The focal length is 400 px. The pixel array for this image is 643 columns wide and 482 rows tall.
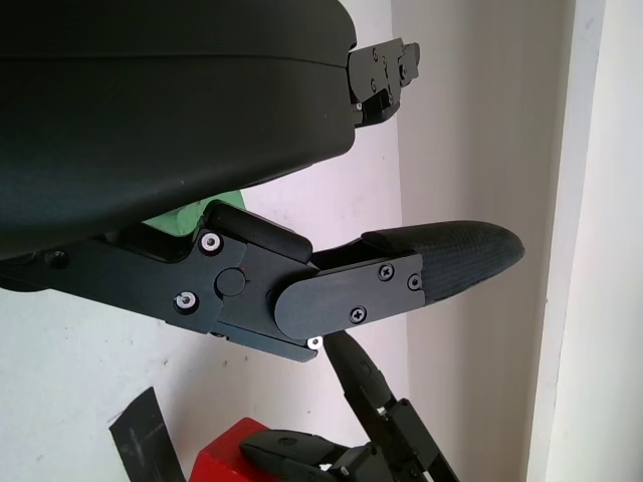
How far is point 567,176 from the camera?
1.442 ft

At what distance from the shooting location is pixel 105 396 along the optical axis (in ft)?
0.630

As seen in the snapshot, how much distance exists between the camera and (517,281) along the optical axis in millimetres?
529

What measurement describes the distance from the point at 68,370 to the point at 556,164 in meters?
0.490

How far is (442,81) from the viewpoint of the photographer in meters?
0.484

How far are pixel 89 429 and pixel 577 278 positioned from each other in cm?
53.2

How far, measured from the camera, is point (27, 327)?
0.517 ft

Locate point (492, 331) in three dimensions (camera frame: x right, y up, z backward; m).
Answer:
(0.252, -0.139, -0.575)

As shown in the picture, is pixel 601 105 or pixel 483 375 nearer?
pixel 601 105

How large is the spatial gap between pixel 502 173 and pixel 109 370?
1.537 ft

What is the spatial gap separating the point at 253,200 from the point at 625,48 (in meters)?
0.395

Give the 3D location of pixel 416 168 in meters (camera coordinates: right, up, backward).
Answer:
(0.131, 0.095, -0.541)

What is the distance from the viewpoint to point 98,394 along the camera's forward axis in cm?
18.9

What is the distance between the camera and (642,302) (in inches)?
18.94

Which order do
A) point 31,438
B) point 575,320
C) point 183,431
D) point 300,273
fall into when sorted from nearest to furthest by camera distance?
1. point 300,273
2. point 31,438
3. point 183,431
4. point 575,320

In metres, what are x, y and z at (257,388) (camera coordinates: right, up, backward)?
(-0.050, -0.120, -0.313)

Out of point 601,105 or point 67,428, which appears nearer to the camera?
point 67,428

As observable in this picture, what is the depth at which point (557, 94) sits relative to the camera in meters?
0.425

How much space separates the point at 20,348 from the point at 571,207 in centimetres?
51.0

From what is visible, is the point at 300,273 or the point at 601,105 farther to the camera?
the point at 601,105

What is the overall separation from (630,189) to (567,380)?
28.5cm

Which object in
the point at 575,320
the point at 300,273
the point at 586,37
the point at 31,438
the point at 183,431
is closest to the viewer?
the point at 300,273

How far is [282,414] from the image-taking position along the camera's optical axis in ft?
1.153
